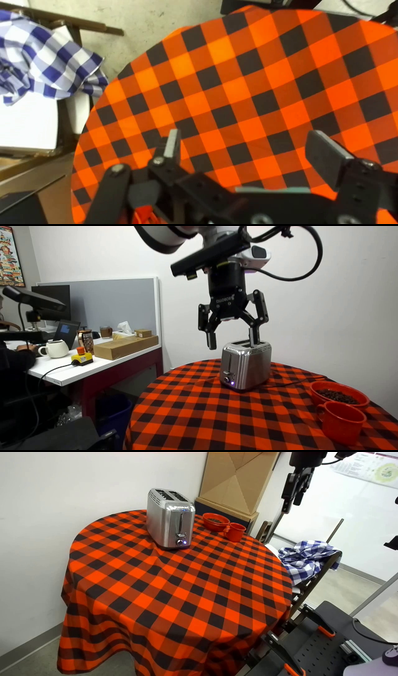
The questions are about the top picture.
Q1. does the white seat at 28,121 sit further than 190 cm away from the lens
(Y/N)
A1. N

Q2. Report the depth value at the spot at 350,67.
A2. Roughly 39.7 cm.

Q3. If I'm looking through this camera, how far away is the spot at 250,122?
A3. 46.1 cm from the camera.

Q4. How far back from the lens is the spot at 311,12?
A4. Its depth is about 40.8 cm.

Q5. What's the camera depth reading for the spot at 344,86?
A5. Estimated at 40.6 cm.

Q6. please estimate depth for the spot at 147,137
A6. 53.1 cm.

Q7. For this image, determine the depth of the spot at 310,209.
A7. Around 8.7 cm.

